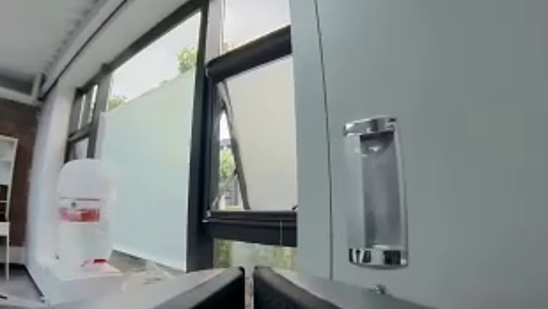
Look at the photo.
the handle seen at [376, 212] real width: 3.8 cm
